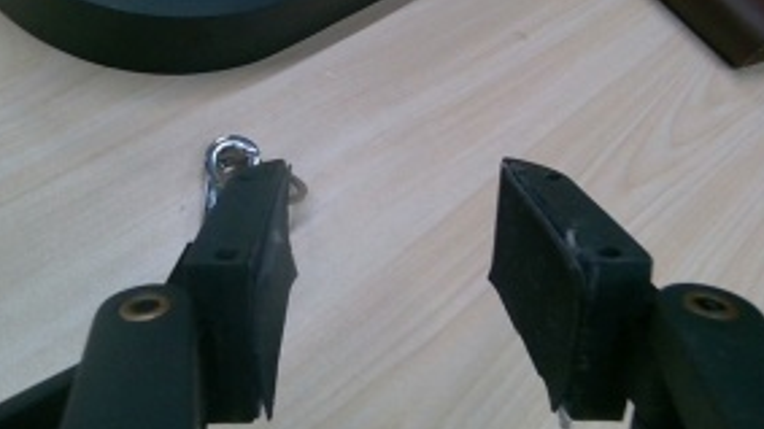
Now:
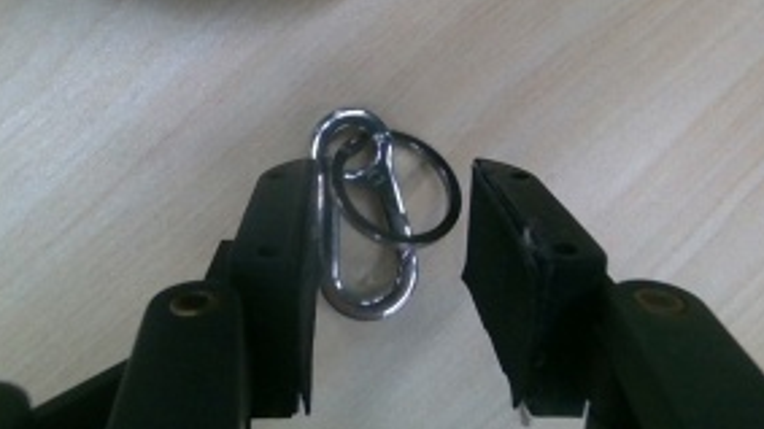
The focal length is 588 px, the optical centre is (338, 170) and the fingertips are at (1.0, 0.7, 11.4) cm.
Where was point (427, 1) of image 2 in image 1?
[291, 98]
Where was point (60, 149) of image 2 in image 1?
[32, 145]
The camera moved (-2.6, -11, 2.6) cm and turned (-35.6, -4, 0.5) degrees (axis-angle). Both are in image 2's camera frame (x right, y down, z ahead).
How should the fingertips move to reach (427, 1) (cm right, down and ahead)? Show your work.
In image 1: (291, 98)
Lens distortion: small
With the camera's turn undone = (291, 98) rotated by (35.6, 4, -0.5) degrees = (322, -369)
Disparity in y = -369 − 1 = -370 px
Pixels from centre = -369 − 170 = -539 px
Depth = (focal length × move down − pixels from centre × move ahead) / disparity = (588 × (-11) − (-539) × 2.6) / (-370) = (-6468 − (-1401.4)) / (-370) = -5066.6 / (-370) = 13.7 cm
Right of the camera = (x − centre x) × depth / focal length = (427 − 338) × 13.7 / 588 = 2.1 cm
Down from the camera = (y − centre y) × depth / focal length = (1 − 170) × 13.7 / 588 = -3.9 cm
From the fingertips = (right, down, depth) − fingertips = (2.1, -3.9, 13.7) − (1.0, 0.7, 11.4) = (1.1, -4.6, 2.3) cm
Would closing now pinch that exact spot? no
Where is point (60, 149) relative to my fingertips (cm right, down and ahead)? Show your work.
In image 1: (32, 145)
Lens distortion: small
With the camera's turn undone = (32, 145) rotated by (35.6, 4, -0.5) degrees = (10, -276)
Disparity in y = -276 − 149 = -425 px
Pixels from centre = -276 − 170 = -446 px
Depth = (focal length × move down − pixels from centre × move ahead) / disparity = (588 × (-11) − (-446) × 2.6) / (-425) = (-6468 − (-1159.6)) / (-425) = -5308.4 / (-425) = 12.5 cm
Right of the camera = (x − centre x) × depth / focal length = (60 − 338) × 12.5 / 588 = -5.9 cm
Down from the camera = (y − centre y) × depth / focal length = (149 − 170) × 12.5 / 588 = -0.4 cm
From the fingertips = (right, down, depth) − fingertips = (-5.9, -0.4, 12.5) − (1.0, 0.7, 11.4) = (-6.9, -1.1, 1.1) cm
Would closing now pinch that exact spot? no
